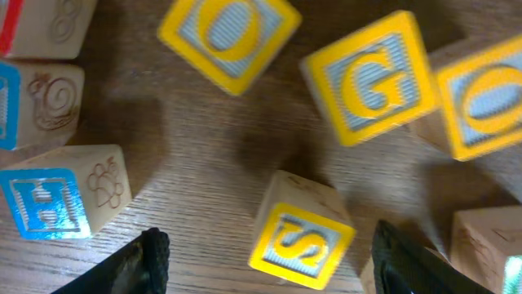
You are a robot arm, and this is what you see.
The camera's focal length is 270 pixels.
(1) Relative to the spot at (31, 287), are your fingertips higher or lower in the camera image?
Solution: Higher
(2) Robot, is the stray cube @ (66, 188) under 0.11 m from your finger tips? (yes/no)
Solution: Yes
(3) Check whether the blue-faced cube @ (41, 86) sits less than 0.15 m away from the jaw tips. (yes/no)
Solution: Yes
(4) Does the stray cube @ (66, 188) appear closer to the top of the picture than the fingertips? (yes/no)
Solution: Yes
